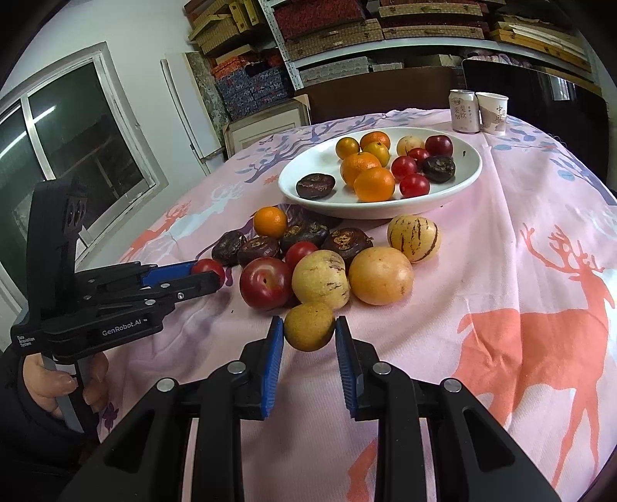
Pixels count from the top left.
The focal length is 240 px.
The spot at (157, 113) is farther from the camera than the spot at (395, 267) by 85.7 cm.
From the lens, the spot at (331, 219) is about 24.2 cm away.
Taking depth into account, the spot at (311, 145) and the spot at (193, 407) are 52.7 cm apart.
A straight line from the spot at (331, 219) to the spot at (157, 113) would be 148.6 cm long.
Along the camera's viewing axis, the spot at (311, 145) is 48.5 cm out.
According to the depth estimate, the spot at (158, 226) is 41.9 cm from the camera.
